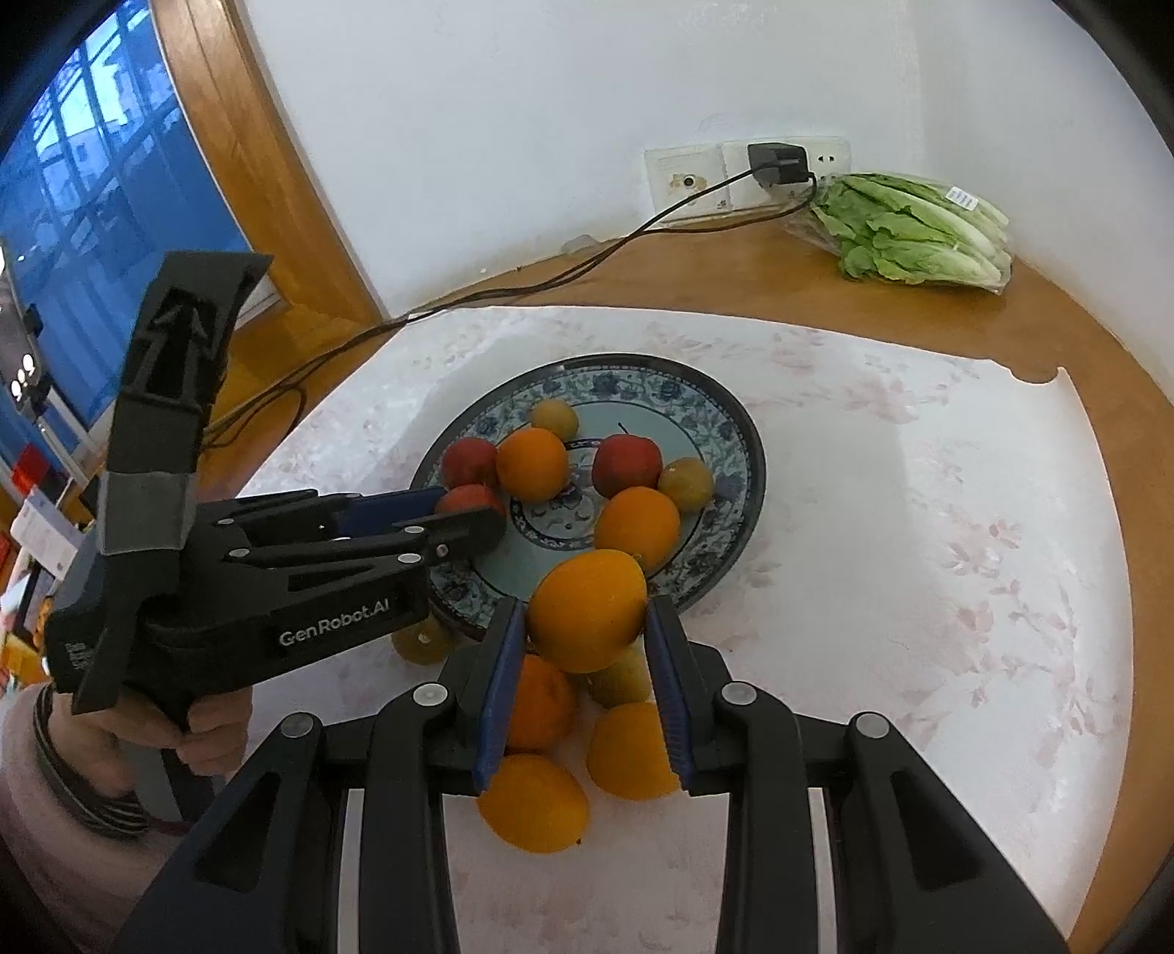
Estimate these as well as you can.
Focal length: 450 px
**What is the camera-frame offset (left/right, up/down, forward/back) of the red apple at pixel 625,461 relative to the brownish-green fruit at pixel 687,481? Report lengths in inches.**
Left 1.0 in, up 0.3 in and forward 0.3 in

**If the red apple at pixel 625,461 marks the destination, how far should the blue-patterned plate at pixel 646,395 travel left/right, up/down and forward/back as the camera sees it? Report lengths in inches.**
Left 0.7 in, down 1.6 in and back 2.3 in

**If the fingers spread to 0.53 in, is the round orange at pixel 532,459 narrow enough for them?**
No

